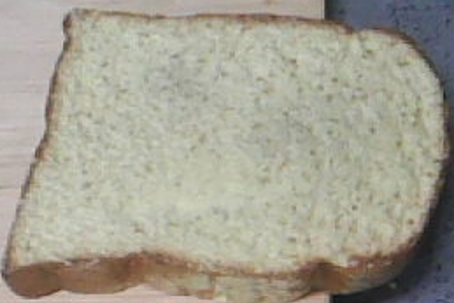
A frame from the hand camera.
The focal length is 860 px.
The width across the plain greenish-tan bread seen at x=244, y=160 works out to 13.8 centimetres.
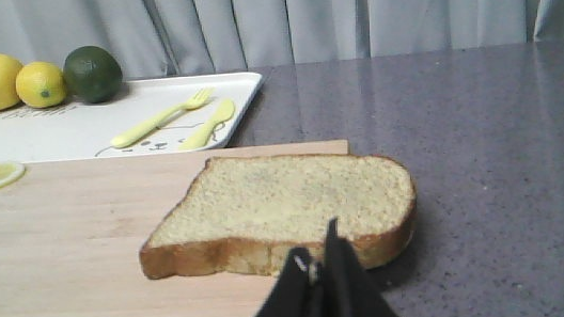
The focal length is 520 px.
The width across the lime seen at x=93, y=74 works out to 7.0 centimetres.
